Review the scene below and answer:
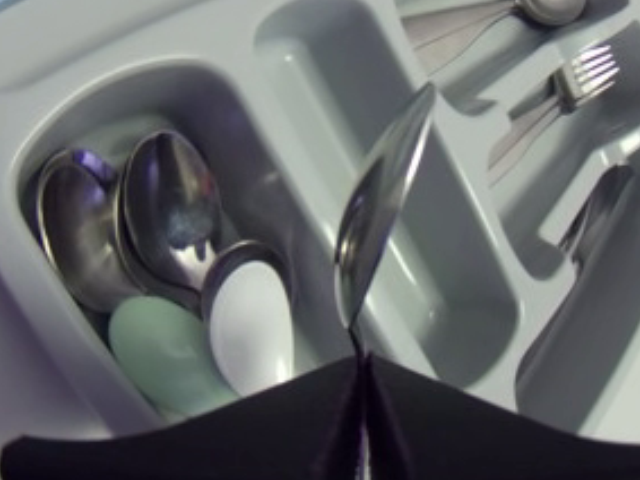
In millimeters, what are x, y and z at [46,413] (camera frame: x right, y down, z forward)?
(-75, 46, 120)

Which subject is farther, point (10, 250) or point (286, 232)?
point (286, 232)

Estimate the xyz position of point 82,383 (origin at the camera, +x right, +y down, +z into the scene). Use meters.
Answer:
(-0.051, 0.031, 0.099)

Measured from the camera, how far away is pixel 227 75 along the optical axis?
116mm

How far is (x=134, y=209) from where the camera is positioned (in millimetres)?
121

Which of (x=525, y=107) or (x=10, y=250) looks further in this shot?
(x=525, y=107)

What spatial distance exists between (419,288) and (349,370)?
0.317 feet

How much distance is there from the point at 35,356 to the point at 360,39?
128 millimetres

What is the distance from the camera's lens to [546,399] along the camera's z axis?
0.662ft

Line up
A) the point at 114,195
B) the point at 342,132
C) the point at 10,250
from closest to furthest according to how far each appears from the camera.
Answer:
1. the point at 10,250
2. the point at 114,195
3. the point at 342,132

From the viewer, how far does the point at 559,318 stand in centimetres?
24.3

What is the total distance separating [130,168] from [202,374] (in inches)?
2.15

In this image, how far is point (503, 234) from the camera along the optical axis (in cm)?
15.9

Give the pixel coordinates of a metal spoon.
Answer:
(390, 191)

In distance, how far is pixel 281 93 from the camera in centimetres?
15.8

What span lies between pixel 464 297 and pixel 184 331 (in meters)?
0.098

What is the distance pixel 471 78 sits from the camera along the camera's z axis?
227mm

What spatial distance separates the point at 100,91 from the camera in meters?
0.104
